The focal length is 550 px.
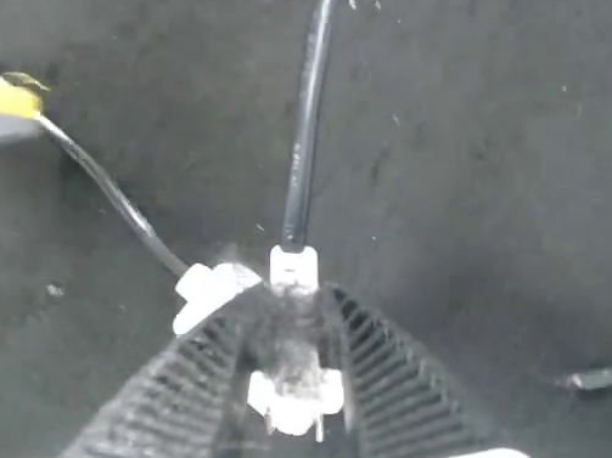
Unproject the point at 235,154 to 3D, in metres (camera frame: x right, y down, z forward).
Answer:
(-0.024, -0.025, 0.189)

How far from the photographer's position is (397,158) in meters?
0.183

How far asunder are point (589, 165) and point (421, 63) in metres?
0.064

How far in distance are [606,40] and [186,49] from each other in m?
0.140

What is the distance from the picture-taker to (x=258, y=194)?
187mm

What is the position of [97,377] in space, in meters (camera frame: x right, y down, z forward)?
(-0.070, 0.050, 0.188)

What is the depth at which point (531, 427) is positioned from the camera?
0.170 metres

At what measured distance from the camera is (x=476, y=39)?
0.600 feet

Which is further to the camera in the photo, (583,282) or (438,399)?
(583,282)

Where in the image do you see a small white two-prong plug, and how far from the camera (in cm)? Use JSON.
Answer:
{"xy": [293, 386], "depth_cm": 12.1}

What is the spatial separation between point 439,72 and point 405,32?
18 mm

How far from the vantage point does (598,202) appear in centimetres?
17.4

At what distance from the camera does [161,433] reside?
0.285ft

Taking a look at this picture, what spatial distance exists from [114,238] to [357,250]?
3.26 inches

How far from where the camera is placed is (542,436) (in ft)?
0.555

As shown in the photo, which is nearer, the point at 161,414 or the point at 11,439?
the point at 161,414

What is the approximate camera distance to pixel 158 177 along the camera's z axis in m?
0.191

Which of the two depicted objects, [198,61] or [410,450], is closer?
[410,450]
